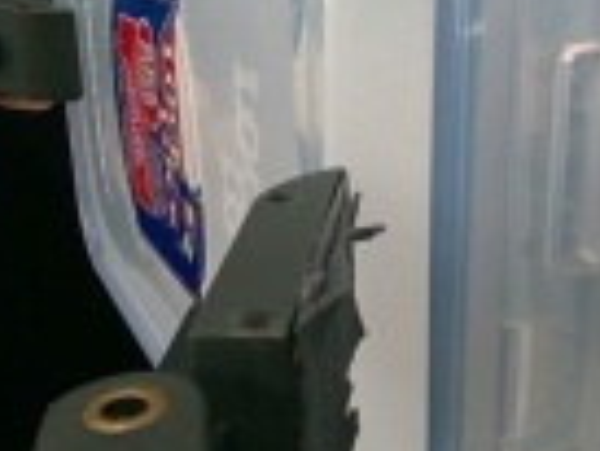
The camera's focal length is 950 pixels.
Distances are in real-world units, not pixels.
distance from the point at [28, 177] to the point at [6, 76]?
40.6 in.
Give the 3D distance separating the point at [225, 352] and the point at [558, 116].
1.4 in.
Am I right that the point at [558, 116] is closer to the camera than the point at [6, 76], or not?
Yes.
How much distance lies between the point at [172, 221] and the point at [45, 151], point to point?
41.8 in.
